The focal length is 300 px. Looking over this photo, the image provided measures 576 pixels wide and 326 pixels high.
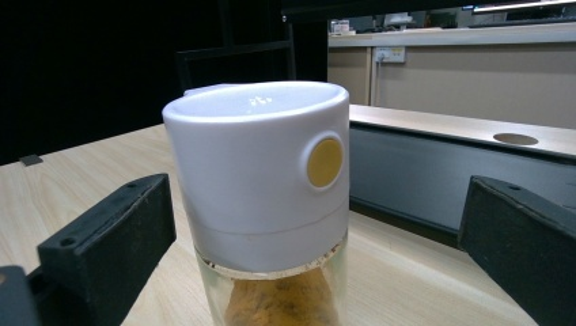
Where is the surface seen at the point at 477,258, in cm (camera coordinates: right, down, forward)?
(5.6, 2.8, 8.7)

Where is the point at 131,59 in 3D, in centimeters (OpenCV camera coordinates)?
(-58.9, -39.1, 110.5)

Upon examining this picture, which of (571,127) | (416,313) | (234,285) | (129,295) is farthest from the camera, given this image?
(571,127)

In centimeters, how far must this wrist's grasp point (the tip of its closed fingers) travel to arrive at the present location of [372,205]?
18.5

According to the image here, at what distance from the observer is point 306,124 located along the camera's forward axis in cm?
7.5

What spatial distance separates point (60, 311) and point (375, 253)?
0.683 ft

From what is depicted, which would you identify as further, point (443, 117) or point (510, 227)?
point (443, 117)

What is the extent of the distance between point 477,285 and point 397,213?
8.4cm

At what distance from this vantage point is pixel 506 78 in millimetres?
1353

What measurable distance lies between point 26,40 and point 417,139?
1.129 m

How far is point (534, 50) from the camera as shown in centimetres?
126.0

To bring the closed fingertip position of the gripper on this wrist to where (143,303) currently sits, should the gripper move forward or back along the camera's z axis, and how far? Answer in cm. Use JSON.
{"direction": "forward", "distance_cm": 8.6}

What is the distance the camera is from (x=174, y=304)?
0.644 feet

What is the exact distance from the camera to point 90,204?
0.326 m

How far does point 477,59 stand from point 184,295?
164.9 cm

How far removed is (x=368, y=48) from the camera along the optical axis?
171.0cm

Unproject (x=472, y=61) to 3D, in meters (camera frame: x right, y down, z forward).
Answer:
(0.891, -0.488, 1.416)

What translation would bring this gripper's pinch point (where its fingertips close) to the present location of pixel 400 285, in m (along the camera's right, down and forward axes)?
(0.067, 0.076, 0.086)

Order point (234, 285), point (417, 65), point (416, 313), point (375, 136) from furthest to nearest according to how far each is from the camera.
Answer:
point (417, 65) → point (375, 136) → point (416, 313) → point (234, 285)

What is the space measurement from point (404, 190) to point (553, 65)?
1440 millimetres

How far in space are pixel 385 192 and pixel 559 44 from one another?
1.453 m

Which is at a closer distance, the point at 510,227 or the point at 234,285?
the point at 510,227

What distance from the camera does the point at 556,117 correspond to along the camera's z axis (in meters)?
1.290

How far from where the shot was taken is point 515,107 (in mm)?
1370

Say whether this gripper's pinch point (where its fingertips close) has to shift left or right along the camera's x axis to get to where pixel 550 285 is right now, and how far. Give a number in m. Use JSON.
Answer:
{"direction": "right", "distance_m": 0.050}

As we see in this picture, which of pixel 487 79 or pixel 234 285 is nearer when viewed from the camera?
pixel 234 285

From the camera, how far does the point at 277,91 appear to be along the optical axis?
0.324 feet
